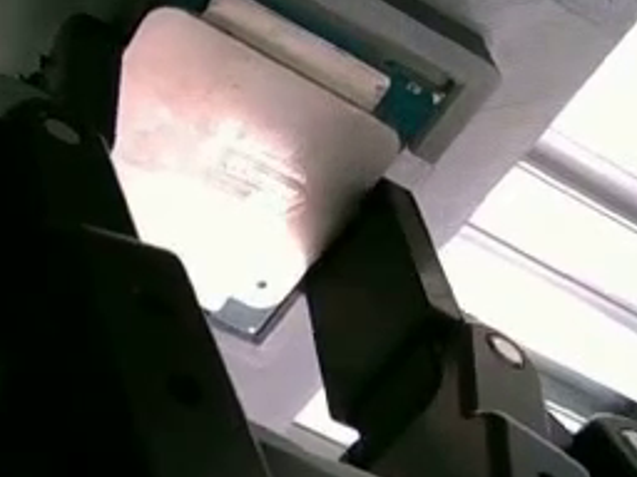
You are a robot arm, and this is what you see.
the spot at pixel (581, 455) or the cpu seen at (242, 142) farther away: The cpu seen at (242, 142)
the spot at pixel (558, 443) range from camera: 5 inches
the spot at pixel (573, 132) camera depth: 7 inches
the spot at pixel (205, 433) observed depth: 3 inches
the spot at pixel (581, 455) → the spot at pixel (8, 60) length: 4 inches
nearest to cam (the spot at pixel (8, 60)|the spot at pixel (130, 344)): The spot at pixel (130, 344)
